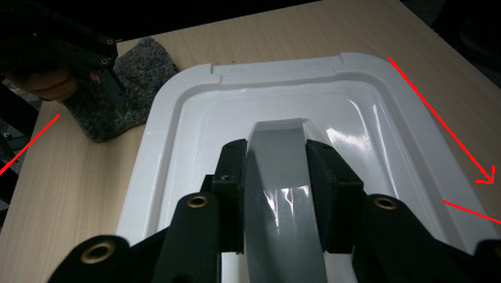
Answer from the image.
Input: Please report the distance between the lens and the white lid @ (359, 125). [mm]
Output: 153 millimeters
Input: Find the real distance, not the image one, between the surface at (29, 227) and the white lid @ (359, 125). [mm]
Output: 335 millimeters
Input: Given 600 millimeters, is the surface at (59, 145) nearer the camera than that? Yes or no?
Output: Yes
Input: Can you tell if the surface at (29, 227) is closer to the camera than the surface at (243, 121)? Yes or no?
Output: No
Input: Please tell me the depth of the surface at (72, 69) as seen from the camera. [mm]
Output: 260 millimeters
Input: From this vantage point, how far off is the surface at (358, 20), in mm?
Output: 429 millimeters
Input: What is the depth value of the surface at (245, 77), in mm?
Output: 175 millimeters
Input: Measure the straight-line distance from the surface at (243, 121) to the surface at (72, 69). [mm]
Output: 216 millimeters
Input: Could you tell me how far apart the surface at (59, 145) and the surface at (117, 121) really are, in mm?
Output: 84 millimeters
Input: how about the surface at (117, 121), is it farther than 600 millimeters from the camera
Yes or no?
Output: No
